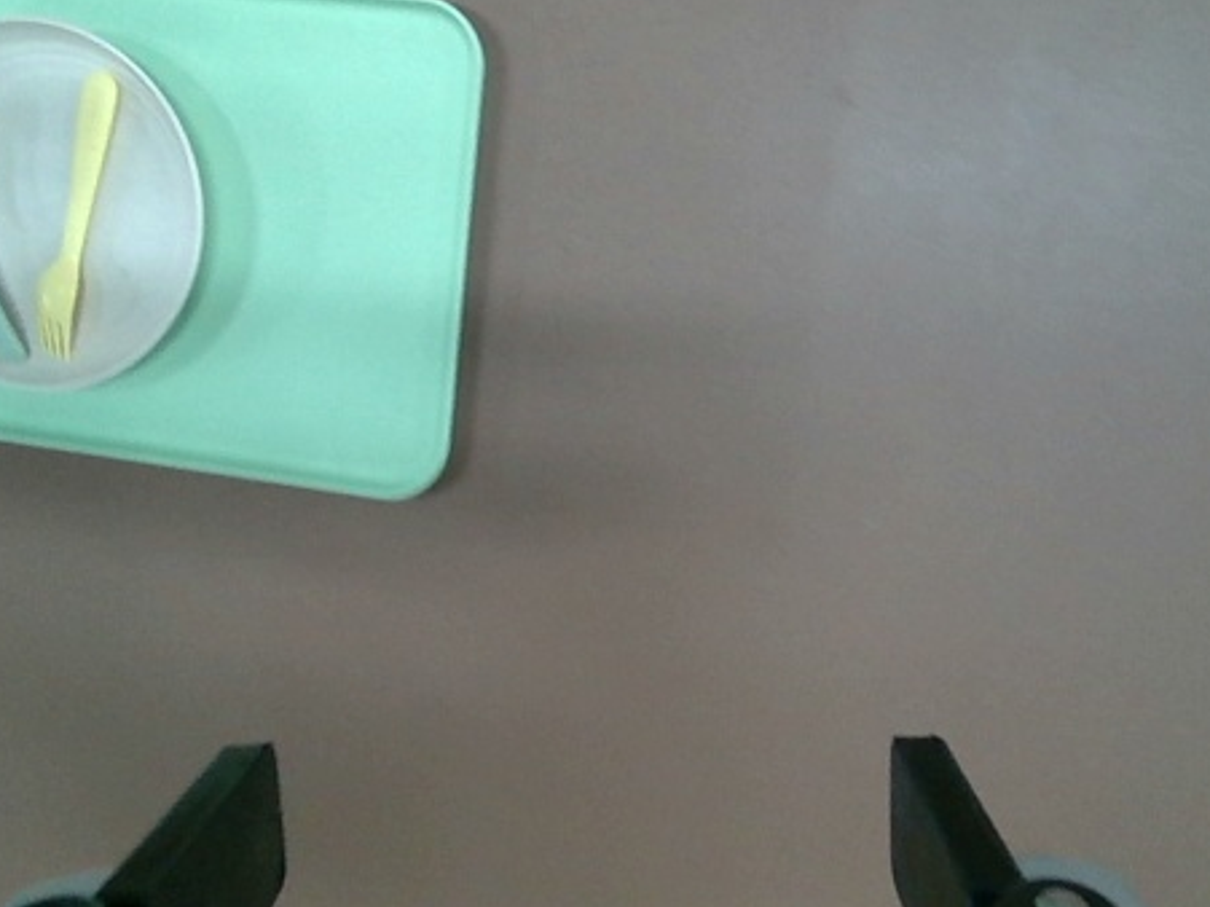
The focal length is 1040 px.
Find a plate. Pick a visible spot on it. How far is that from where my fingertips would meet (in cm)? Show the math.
Where the fingertips would meet: at (587, 758), depth: about 16.4 cm
Plate: at (9, 73), depth: about 55.9 cm
Ahead = object depth - fingertip depth = 55.9 - 16.4 = 39.5 cm
Right of the fingertips: about -34.1 cm
Down from the fingertips: about -22.6 cm
Straight-line distance = sqrt(ahead^2 + right^2 + down^2) = sqrt(39.5^2 + (-34.1)^2 + (-22.6)^2) = 56.9 cm
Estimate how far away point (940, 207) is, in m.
0.518
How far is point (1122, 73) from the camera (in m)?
0.499
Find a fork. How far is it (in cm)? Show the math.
Location: (97, 108)
Opposite edges: (48, 353), (101, 71)
Size in the image = sqrt((101 - 48)^2 + (353 - 71)^2) = 287 px
Physical size: about 15.7 cm
Depth = focal length * physical size / size in the image = 1040 * 15.7 / 287 = 56.9 cm
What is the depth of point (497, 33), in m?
0.534
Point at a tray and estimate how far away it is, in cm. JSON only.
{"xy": [323, 100], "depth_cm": 54.7}
